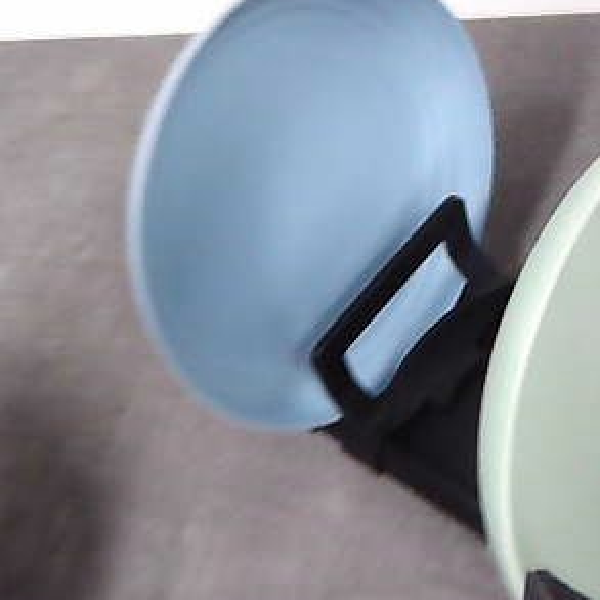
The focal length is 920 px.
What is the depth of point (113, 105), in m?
0.668
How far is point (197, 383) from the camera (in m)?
0.391
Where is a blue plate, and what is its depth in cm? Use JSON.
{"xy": [312, 125], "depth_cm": 41.1}
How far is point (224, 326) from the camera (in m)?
0.406
